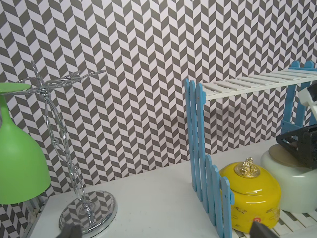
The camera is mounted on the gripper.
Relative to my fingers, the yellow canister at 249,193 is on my right.
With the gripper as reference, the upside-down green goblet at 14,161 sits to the left.
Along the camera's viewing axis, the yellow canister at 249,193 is 13.3 in out.
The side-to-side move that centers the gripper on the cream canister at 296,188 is 11.5 in right.
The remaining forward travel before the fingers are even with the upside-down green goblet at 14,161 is 6.6 in.
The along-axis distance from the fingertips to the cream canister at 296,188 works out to 8.5 in.
